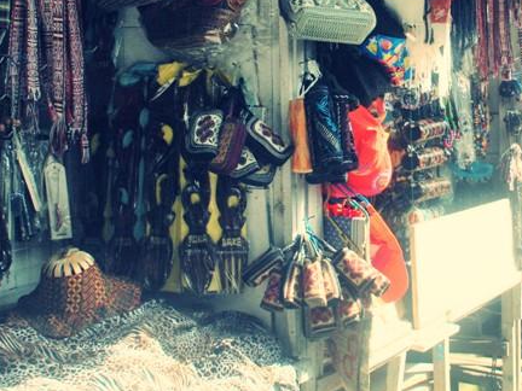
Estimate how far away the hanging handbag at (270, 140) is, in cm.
464.8
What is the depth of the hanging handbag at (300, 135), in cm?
480.9
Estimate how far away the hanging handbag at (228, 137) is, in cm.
456.2
